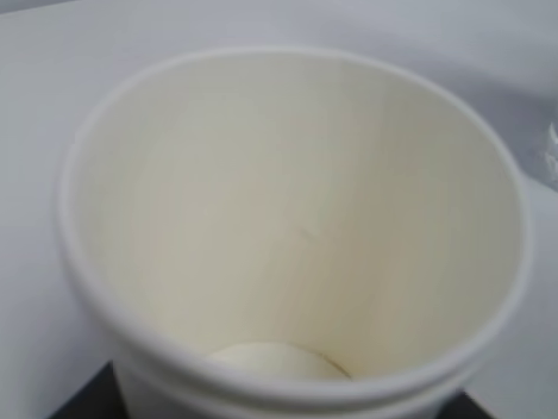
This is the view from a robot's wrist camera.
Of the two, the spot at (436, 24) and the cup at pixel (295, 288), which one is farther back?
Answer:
spot at (436, 24)
